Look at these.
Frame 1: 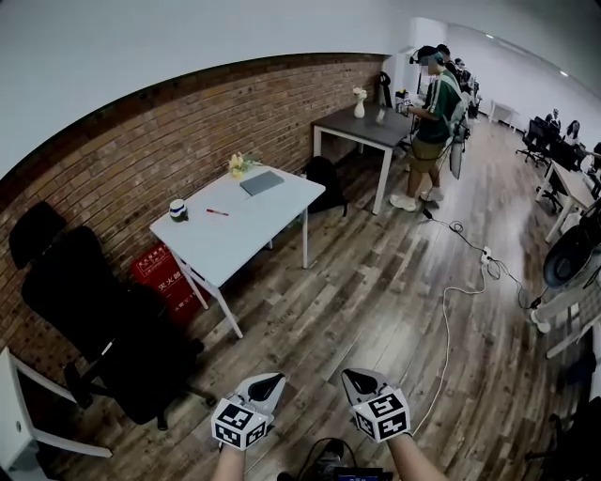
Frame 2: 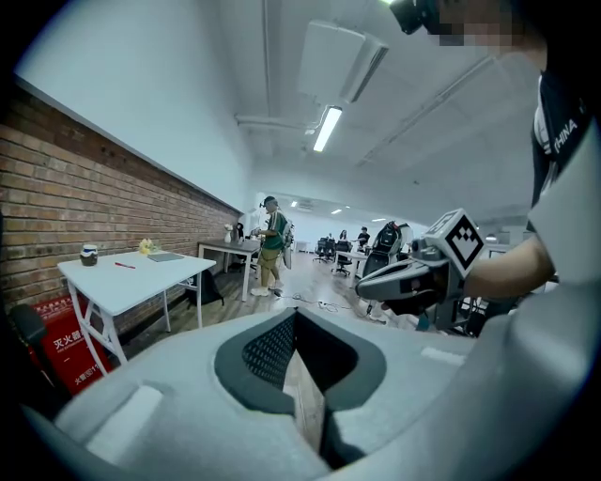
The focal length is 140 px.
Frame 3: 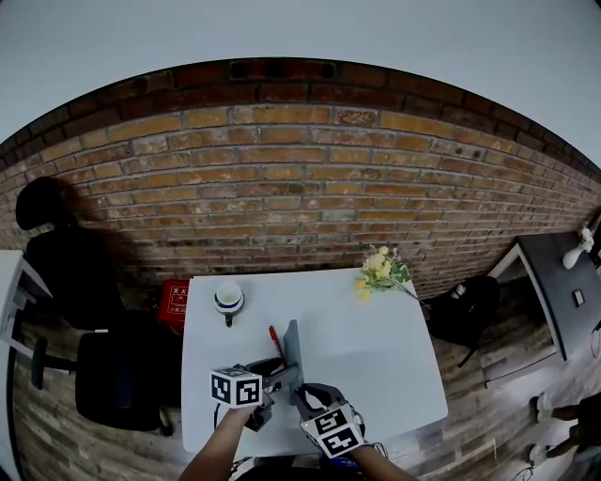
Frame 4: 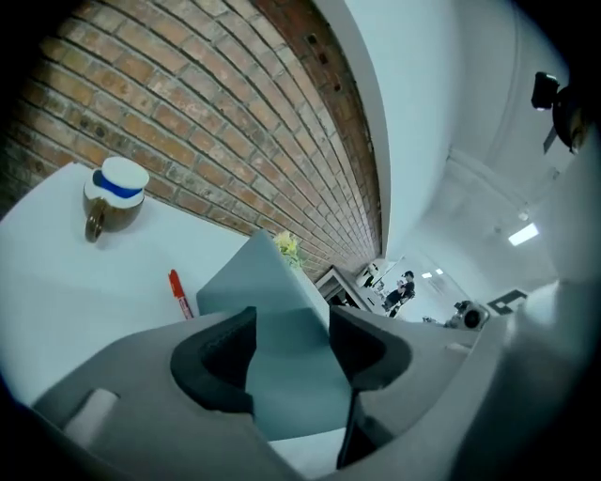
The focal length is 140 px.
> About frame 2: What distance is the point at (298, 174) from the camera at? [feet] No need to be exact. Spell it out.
Twelve feet.
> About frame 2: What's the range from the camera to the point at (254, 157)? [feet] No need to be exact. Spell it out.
Eleven feet.
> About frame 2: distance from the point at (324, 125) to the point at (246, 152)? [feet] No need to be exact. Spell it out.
Six feet.
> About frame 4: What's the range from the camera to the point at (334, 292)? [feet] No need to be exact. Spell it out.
Eight feet.
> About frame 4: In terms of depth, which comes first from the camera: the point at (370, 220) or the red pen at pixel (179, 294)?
The red pen at pixel (179, 294).
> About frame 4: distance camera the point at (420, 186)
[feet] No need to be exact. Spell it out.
Four feet.
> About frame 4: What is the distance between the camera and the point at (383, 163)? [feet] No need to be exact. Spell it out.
Two feet.
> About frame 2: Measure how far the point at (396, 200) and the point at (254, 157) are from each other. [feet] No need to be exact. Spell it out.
Fifteen feet.
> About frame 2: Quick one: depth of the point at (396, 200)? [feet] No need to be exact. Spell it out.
Thirteen feet.
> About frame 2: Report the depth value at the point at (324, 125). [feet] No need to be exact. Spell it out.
Six feet.
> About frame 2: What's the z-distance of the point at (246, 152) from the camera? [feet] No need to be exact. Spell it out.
Nine feet.
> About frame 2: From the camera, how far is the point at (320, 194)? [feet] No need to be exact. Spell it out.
Thirteen feet.
